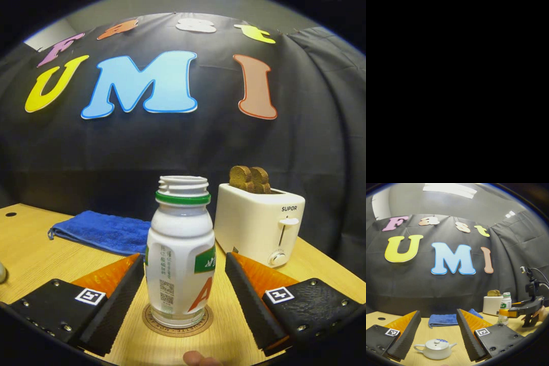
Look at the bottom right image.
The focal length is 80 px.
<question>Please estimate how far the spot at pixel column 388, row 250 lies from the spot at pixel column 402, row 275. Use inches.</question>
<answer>Roughly 12.1 inches.</answer>
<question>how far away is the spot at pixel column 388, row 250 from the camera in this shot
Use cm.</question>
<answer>Close to 48.2 centimeters.</answer>
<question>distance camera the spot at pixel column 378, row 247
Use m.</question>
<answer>0.442 meters.</answer>
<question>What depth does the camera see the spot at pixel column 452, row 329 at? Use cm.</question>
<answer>It's about 35.2 centimeters away.</answer>
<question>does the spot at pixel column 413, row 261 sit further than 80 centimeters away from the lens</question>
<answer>No.</answer>
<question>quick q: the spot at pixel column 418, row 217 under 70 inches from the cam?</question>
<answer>Yes.</answer>
